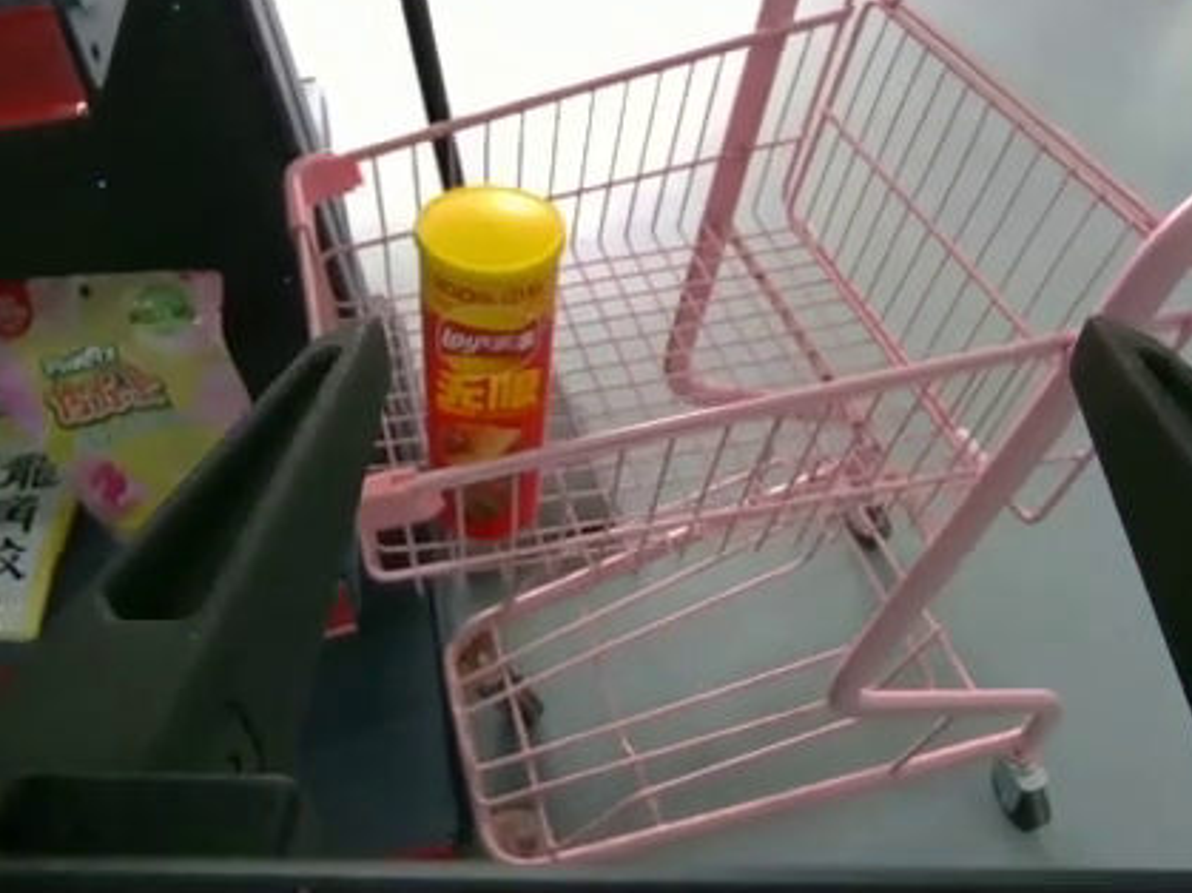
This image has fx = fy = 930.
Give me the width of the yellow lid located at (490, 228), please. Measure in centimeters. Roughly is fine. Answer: 7 cm
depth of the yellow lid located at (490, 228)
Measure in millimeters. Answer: 429 mm
